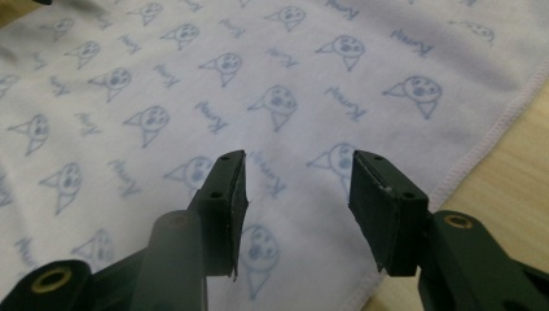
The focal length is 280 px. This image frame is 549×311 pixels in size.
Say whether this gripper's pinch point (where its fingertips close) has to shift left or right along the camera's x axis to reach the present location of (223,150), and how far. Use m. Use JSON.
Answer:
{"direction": "left", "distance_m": 0.037}

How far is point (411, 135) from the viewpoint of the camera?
14.5cm

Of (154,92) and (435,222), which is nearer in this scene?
(435,222)

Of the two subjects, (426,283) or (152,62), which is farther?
(152,62)

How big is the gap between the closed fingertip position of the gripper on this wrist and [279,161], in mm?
38

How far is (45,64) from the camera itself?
0.222 metres

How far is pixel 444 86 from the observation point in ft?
0.509

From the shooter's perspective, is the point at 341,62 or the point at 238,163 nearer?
the point at 238,163

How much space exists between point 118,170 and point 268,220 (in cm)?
9.5

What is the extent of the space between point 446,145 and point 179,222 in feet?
0.434

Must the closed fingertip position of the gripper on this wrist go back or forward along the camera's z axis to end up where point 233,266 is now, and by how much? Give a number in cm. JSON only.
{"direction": "back", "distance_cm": 3.7}

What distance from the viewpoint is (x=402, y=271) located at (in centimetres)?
7.4

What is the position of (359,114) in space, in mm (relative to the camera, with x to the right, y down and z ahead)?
(47, -23, 155)

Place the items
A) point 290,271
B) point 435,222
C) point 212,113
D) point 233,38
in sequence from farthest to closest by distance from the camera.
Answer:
point 233,38, point 212,113, point 290,271, point 435,222

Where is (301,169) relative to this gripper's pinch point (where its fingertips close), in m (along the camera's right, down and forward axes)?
(0.005, -0.002, 0.033)

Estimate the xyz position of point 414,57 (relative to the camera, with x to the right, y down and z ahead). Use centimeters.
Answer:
(8.5, -5.9, 16.7)

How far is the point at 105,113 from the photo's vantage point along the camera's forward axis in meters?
0.186

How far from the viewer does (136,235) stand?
14.0 cm

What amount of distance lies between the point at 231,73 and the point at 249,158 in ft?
0.218

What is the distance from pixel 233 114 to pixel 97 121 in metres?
0.093

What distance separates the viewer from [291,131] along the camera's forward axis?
157 mm

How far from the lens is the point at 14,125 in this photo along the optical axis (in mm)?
195

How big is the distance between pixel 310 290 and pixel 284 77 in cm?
12.2

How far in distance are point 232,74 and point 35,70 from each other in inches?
6.54

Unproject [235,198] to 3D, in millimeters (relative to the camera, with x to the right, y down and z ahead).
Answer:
(-11, 12, 79)

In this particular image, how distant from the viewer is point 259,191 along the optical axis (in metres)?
0.143

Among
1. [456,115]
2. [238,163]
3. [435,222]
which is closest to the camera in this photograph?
[435,222]
